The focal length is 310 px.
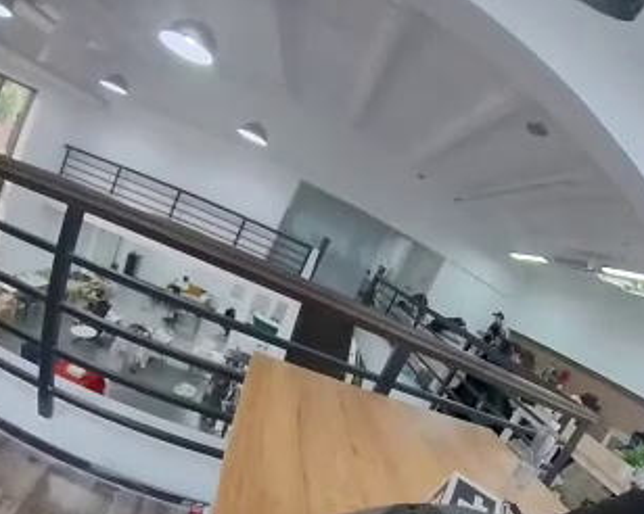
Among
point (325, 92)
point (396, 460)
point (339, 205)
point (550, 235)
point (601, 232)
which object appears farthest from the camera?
point (339, 205)

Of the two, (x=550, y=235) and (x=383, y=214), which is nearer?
(x=550, y=235)

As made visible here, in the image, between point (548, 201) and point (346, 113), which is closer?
point (548, 201)

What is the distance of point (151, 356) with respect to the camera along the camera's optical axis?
522.0 centimetres

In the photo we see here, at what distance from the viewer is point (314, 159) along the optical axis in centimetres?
531.6

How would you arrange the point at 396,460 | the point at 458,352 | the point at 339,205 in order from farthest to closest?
the point at 339,205 → the point at 458,352 → the point at 396,460

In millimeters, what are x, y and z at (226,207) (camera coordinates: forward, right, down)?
(5330, -1501, -797)

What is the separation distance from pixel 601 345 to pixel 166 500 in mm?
4944

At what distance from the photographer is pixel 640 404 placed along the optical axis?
2225 millimetres

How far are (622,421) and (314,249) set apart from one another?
16.563 feet

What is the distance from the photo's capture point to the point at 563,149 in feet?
8.40

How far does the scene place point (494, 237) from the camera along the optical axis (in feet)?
17.51

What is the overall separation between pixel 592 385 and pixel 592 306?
49.75 inches

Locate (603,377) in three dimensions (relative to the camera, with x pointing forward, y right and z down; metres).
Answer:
(2.895, 3.680, 1.402)

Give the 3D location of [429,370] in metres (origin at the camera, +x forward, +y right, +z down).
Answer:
(2.560, 0.930, 0.991)

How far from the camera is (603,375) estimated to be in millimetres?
2910

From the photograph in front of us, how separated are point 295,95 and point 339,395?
509.5 cm

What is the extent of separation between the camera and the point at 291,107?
5138 mm

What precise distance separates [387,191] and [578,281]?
11.483ft

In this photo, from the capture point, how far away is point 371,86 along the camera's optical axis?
4.08m

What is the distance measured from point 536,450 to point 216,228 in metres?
5.41

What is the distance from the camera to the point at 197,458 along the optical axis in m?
0.92

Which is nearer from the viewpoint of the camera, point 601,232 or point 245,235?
point 601,232
